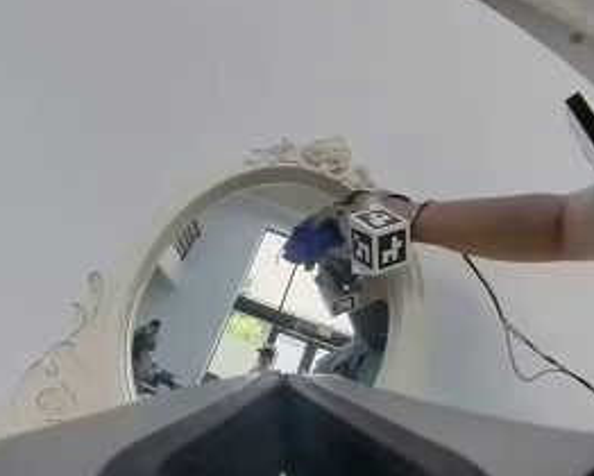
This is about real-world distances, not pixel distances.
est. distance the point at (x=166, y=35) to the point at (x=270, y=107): 42.7 centimetres
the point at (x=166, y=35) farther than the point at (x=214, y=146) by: 14.5 centimetres
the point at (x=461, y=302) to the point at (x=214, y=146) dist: 59.7 centimetres
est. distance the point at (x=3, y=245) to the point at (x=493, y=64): 143.8 centimetres
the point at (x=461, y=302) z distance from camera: 63.7 centimetres
